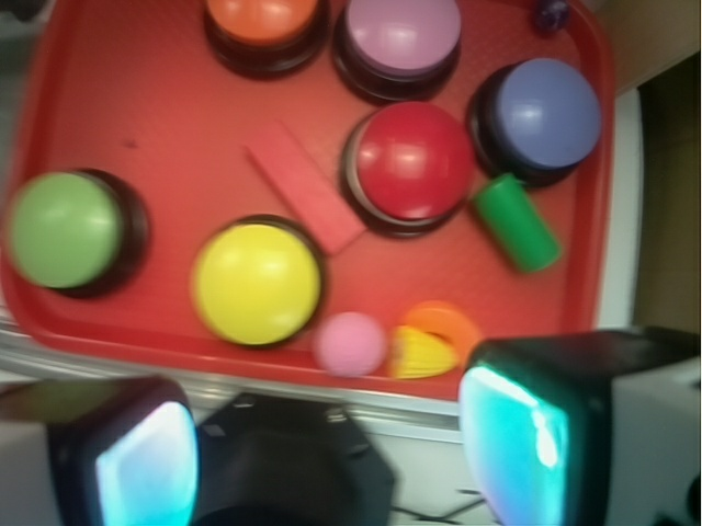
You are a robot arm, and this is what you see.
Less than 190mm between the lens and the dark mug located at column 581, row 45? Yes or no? dark mug not visible
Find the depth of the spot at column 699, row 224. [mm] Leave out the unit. 213
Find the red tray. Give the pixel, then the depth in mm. column 143, row 110, 242mm
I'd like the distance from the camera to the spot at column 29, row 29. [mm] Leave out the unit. 248
